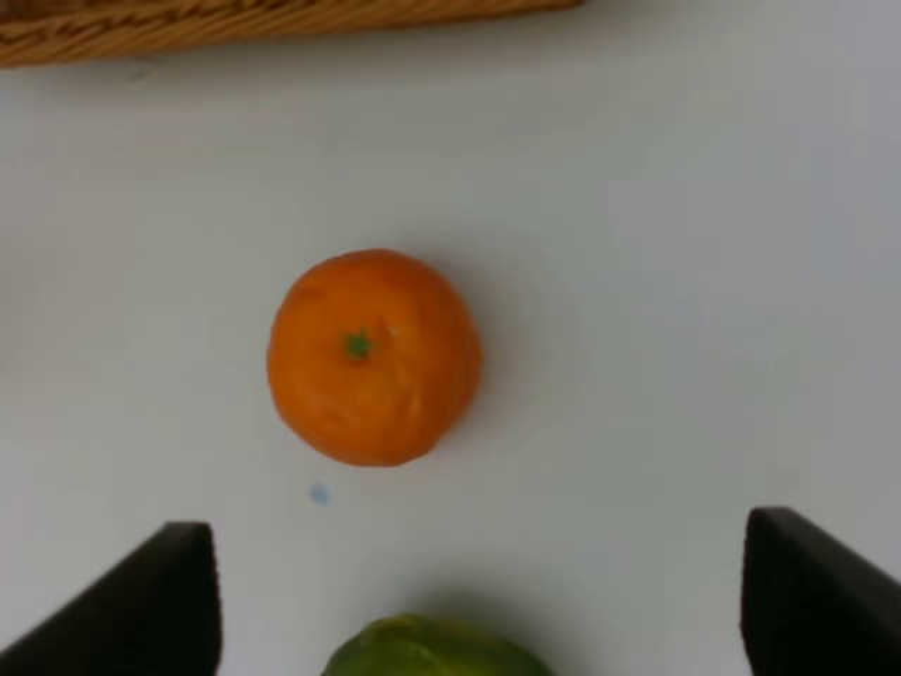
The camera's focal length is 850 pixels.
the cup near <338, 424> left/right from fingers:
cup not visible
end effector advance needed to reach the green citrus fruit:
11.8 cm
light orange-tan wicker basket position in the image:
<211, 26>
